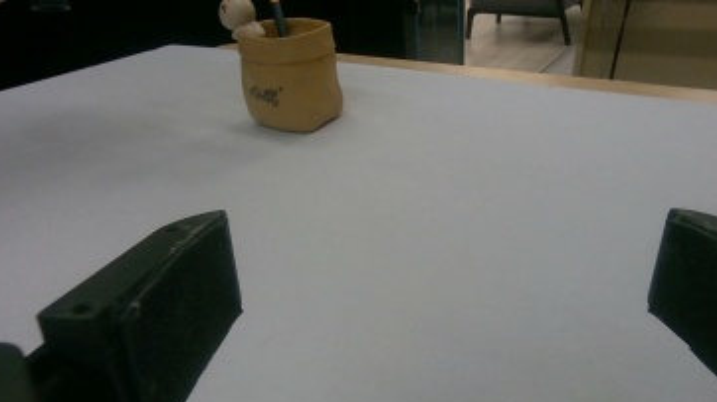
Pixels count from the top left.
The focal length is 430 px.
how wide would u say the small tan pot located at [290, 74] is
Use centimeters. around 8 cm
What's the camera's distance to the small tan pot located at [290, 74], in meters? around 0.34 m
